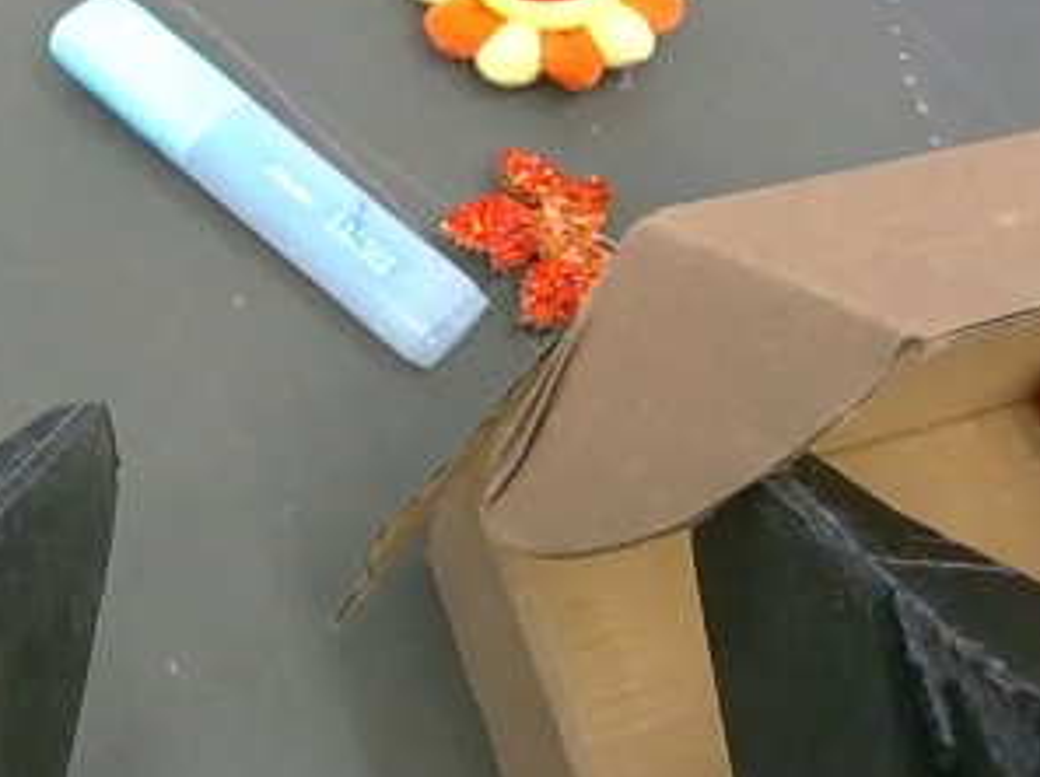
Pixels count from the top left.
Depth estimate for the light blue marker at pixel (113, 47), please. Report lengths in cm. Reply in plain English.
From the viewpoint of this photo, the light blue marker at pixel (113, 47) is 31.1 cm away.

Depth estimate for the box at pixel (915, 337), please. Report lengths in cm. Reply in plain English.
From the viewpoint of this photo, the box at pixel (915, 337) is 11.3 cm away.

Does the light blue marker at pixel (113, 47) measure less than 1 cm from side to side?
Nope

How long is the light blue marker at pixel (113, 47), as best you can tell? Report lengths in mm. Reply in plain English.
Based on the photo, the length of the light blue marker at pixel (113, 47) is estimated at 117 mm.

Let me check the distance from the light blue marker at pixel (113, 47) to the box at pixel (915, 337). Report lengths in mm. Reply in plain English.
Taking depth into account, the light blue marker at pixel (113, 47) and the box at pixel (915, 337) are 231 mm apart.

